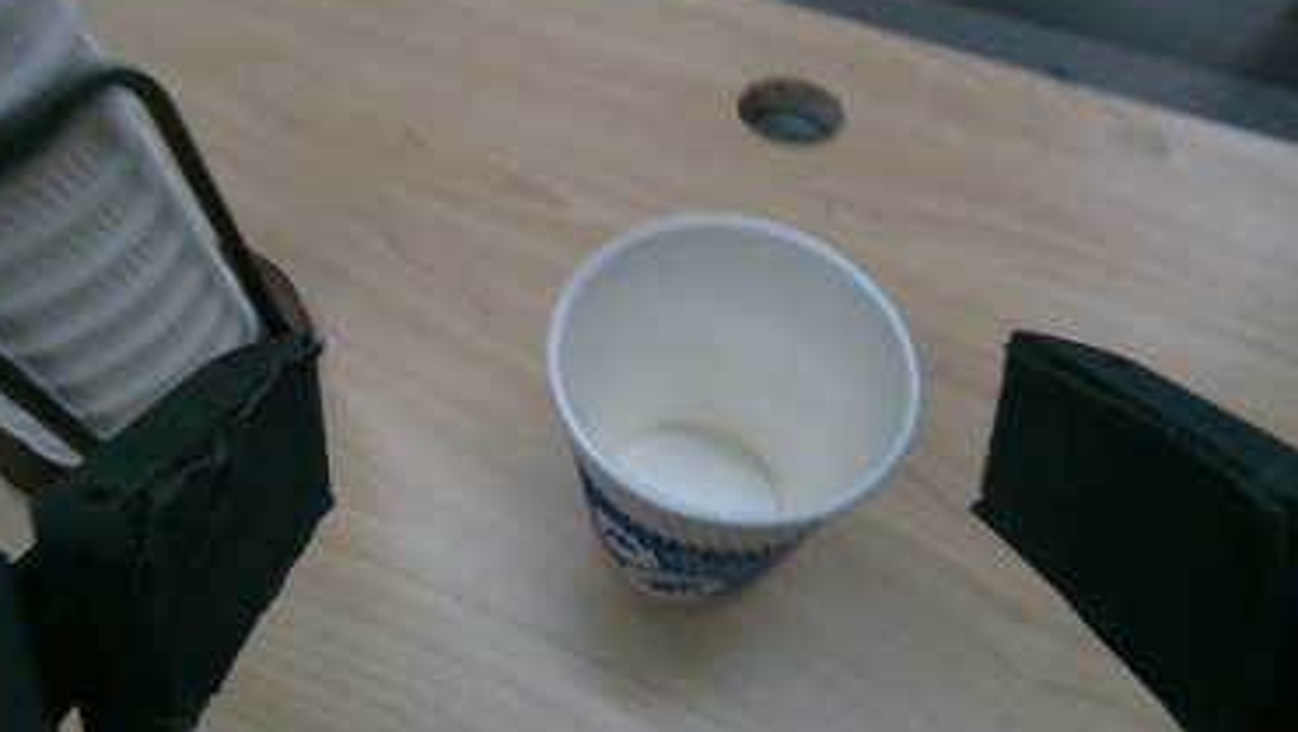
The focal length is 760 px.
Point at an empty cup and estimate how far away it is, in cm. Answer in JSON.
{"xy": [729, 404], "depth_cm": 23.7}
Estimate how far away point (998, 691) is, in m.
0.206
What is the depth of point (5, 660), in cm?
4.9
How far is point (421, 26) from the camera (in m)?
0.394
